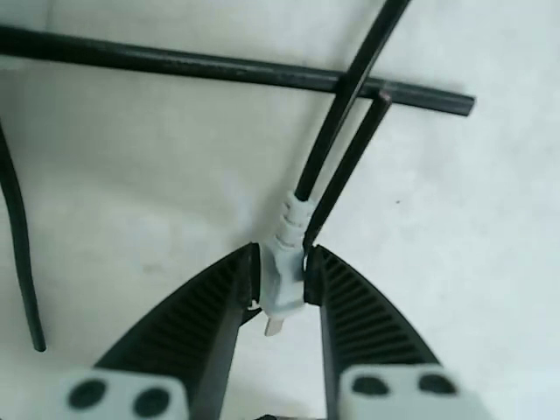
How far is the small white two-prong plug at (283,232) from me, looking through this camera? Roughly 12.6 cm.
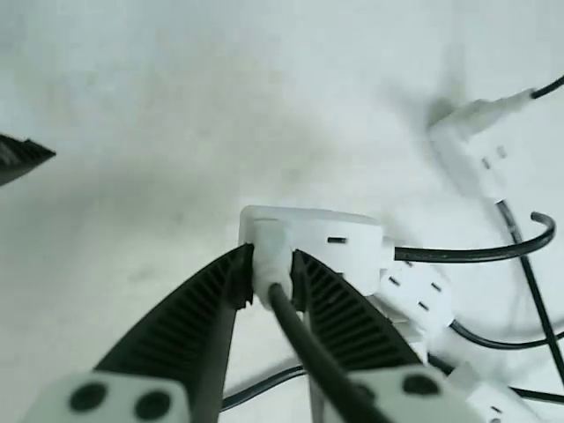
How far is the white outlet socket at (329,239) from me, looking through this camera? Roughly 15.4 cm.
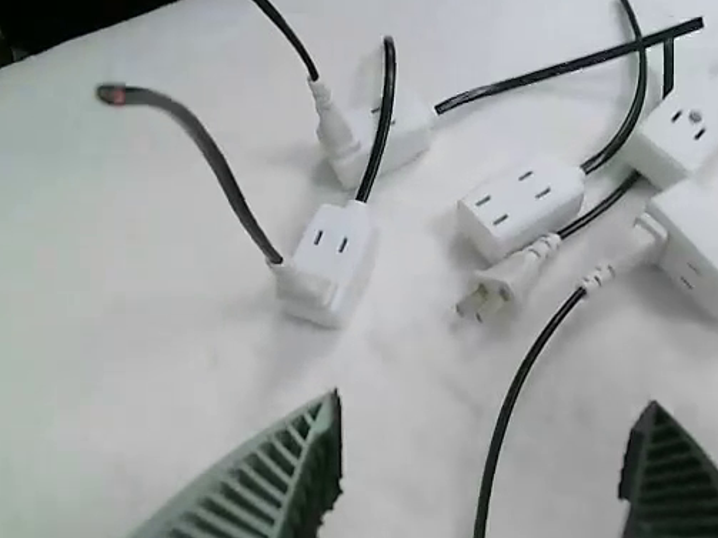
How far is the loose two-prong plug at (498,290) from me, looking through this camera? Roughly 26.6 cm.
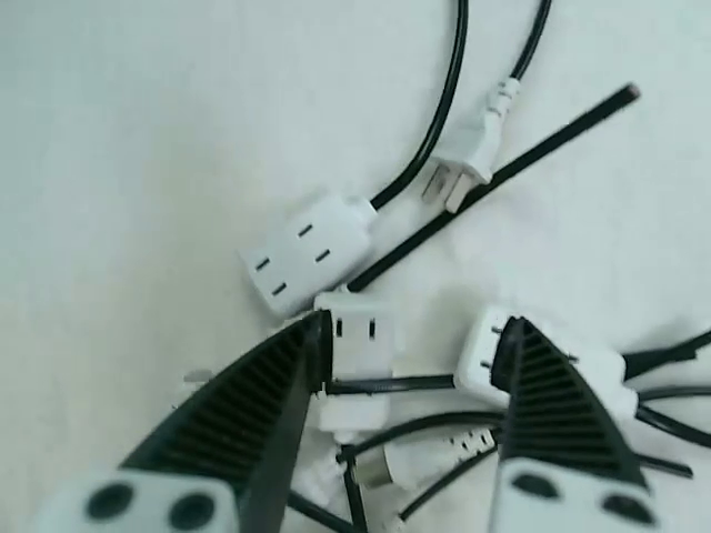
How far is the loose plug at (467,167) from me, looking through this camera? Roughly 17.7 cm.
